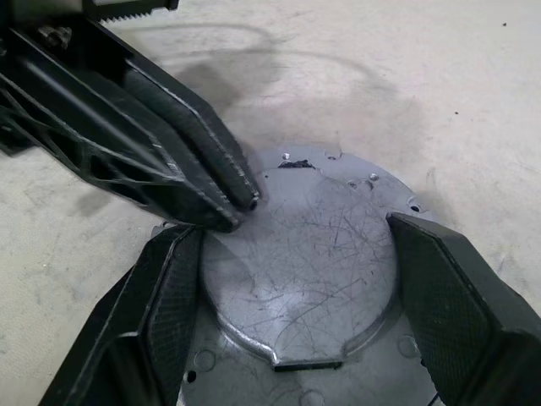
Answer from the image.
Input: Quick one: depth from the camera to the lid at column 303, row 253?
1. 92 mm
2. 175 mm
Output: 1.
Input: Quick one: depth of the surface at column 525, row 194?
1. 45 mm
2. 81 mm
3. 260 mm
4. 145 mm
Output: 4.
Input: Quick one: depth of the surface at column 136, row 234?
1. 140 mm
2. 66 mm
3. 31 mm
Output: 1.
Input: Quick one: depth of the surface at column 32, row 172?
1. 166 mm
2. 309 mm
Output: 1.
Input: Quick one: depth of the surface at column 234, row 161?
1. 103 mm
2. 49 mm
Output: 1.
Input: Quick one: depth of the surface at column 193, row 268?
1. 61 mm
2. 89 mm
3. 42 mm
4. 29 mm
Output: 2.
